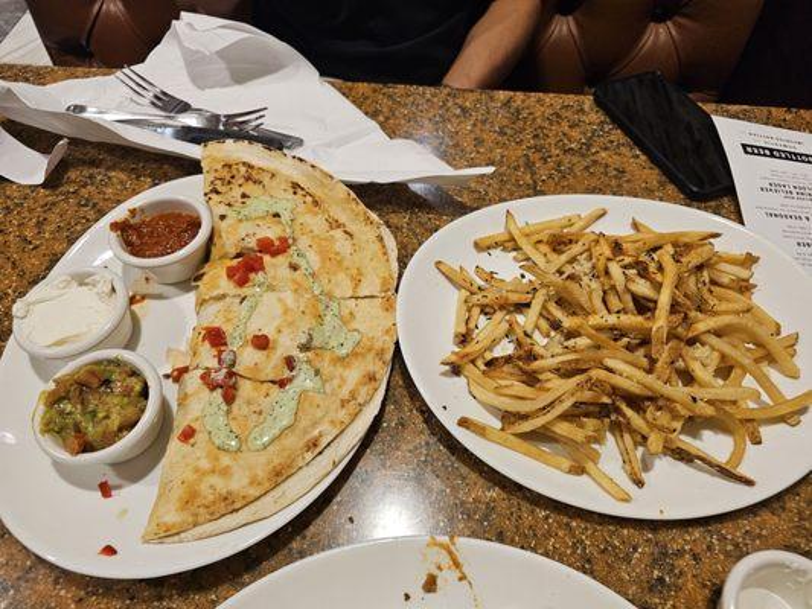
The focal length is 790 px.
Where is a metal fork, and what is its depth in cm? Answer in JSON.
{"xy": [168, 117], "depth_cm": 65.2}
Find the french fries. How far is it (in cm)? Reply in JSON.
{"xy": [619, 346], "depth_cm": 48.8}
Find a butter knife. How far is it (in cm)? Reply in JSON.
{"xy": [217, 134], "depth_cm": 63.6}
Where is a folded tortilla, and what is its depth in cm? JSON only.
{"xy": [296, 334], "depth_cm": 51.9}
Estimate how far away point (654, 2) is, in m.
0.779
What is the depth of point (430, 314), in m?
0.537
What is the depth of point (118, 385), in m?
0.484
